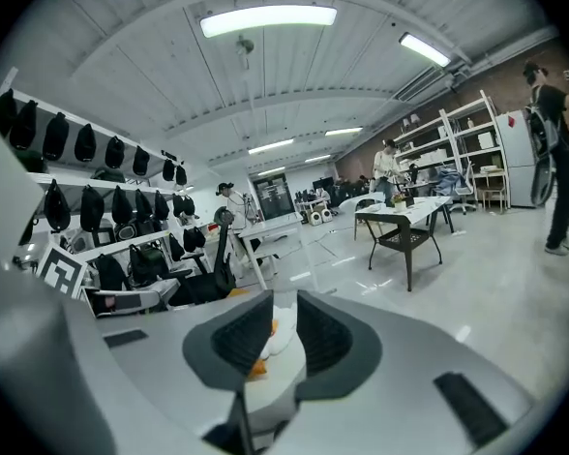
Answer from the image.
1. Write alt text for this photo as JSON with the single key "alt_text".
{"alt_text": "Fisheye view past a dark two-jawed gripper into a bright workshop with people, tables and shelves"}
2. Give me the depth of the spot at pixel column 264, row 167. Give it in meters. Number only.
4.83
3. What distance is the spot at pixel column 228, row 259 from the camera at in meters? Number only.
1.33
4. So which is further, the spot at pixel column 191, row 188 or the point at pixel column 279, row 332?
spot at pixel column 191, row 188
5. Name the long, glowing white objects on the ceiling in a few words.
Ceiling light fixtures
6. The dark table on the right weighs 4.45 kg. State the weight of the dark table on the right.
The dark table on the right weighs 4.45 kg.
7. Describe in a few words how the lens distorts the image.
Strong wide-angle fisheye distortion
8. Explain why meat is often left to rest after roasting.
Resting lets the juices settle back through the meat, so less is lost when it is carved.
